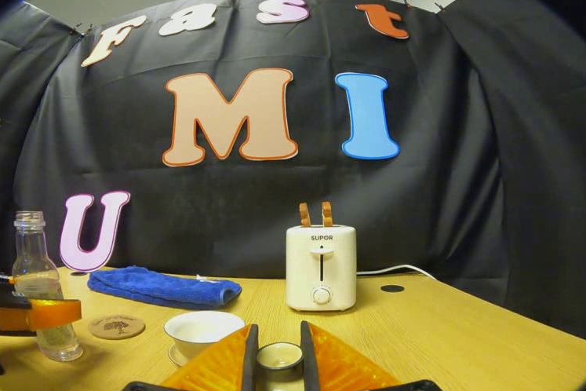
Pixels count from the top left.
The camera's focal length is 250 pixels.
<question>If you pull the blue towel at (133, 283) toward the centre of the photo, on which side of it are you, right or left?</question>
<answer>Right</answer>
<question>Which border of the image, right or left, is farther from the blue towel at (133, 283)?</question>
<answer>Right</answer>
